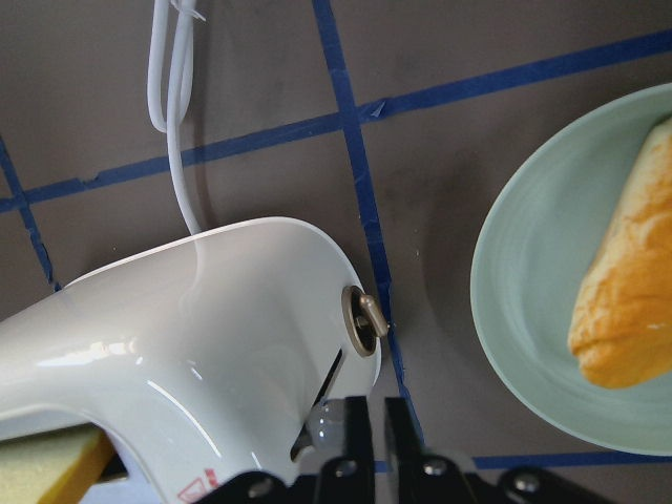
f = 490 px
Aligning the TCP with the lever at 324,421 requires a shift to the left.
The estimated depth of the lever at 324,421 from the camera is 0.173 meters.
